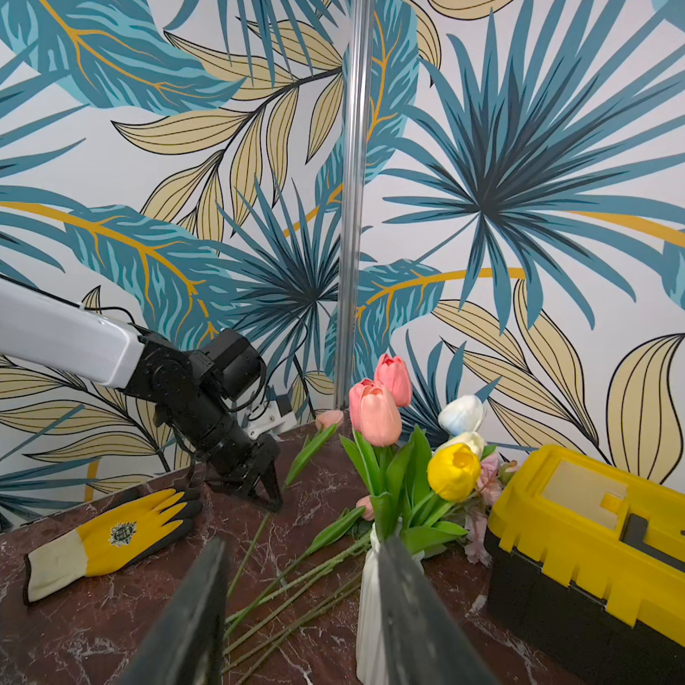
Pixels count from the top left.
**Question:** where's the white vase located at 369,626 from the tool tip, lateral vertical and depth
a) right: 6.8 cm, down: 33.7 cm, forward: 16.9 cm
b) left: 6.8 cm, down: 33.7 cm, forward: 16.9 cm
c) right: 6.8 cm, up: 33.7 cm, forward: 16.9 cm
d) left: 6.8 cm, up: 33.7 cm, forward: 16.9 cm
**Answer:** a

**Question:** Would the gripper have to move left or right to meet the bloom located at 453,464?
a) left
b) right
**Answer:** b

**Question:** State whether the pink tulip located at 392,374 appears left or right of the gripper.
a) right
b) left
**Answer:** a

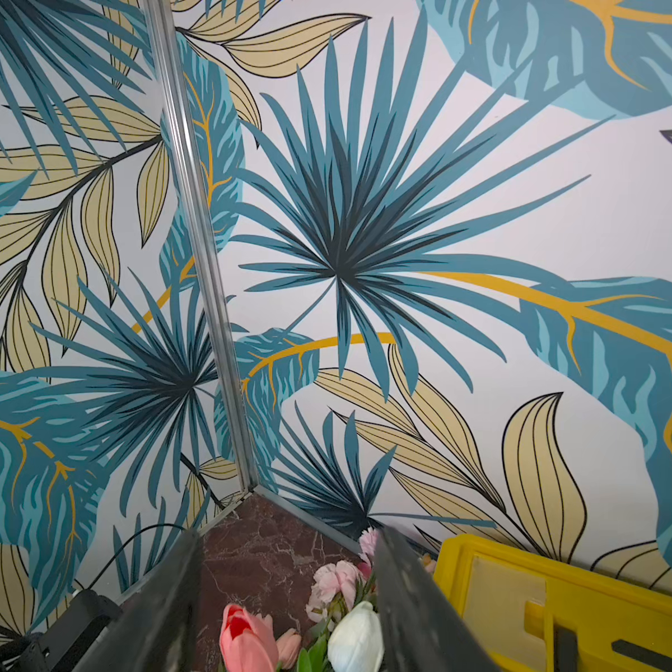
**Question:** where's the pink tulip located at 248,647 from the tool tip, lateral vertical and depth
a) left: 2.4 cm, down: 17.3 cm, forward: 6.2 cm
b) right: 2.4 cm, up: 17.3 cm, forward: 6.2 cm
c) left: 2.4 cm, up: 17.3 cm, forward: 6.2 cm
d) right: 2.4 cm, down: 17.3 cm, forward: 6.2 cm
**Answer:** a

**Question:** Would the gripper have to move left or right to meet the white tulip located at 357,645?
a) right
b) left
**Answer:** a

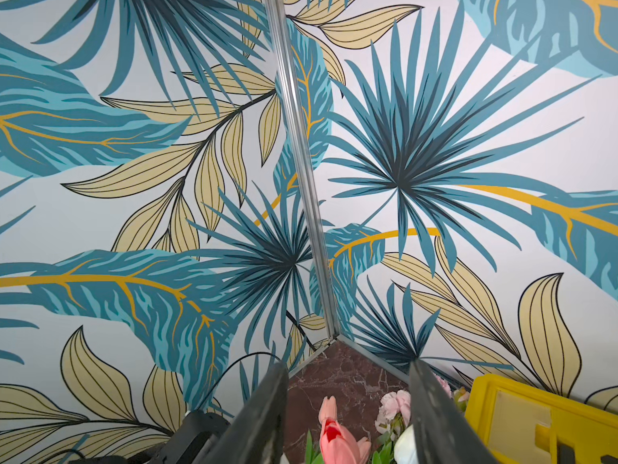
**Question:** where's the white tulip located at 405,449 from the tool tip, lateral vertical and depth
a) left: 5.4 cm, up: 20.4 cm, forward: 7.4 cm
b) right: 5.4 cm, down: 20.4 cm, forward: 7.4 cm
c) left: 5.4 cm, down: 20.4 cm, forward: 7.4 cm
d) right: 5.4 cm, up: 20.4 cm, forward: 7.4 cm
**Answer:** b

